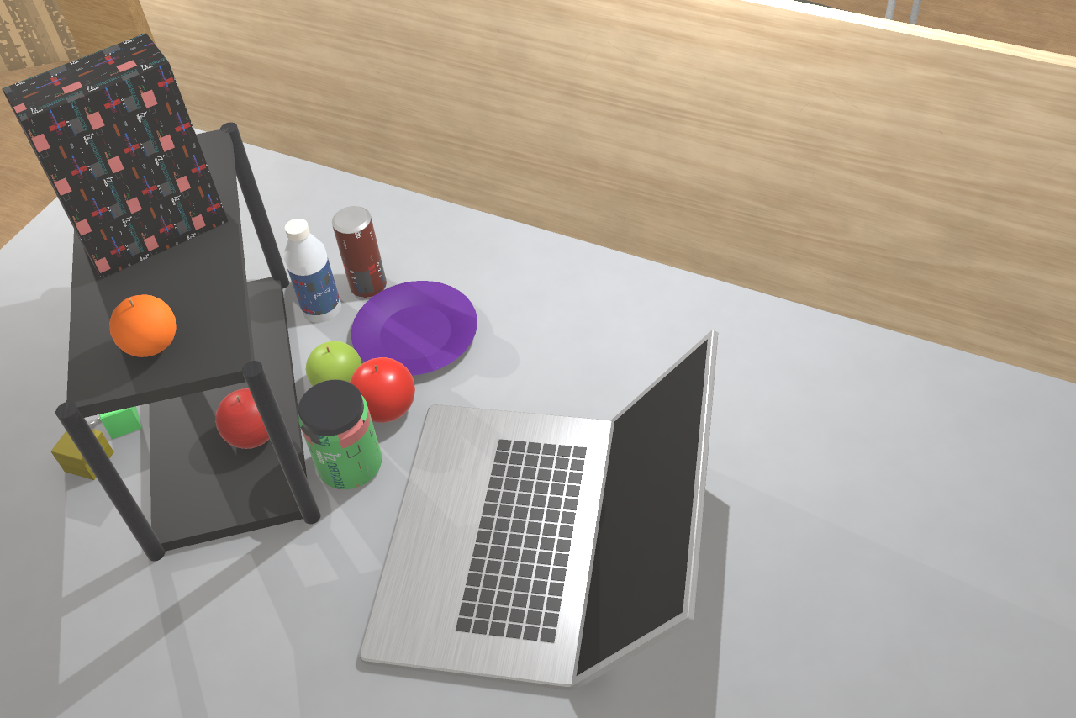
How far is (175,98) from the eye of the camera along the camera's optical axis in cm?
117.5

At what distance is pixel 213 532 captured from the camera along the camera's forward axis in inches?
53.47

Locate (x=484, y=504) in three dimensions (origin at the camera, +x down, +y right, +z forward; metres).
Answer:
(0.174, -0.064, 1.361)

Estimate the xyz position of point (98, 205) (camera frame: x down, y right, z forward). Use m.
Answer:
(-0.163, -0.466, 1.204)

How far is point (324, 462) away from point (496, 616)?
28.2cm

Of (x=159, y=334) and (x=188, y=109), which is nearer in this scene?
(x=159, y=334)

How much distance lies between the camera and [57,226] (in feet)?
5.761

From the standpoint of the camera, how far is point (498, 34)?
155.9cm

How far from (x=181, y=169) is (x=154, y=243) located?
0.097 m

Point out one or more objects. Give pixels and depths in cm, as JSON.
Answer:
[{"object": "can", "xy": [359, 250], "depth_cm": 153.8}, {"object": "plate", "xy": [415, 325], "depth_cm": 156.7}]

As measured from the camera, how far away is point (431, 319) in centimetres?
157.3

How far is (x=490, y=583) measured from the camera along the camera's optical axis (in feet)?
4.236

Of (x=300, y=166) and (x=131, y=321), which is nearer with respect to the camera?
(x=131, y=321)

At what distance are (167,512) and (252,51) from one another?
808mm

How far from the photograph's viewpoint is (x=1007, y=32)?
3.395 meters

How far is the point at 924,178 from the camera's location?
1.416 meters

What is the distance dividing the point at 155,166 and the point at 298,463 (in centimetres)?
36.1

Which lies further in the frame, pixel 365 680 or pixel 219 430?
pixel 219 430
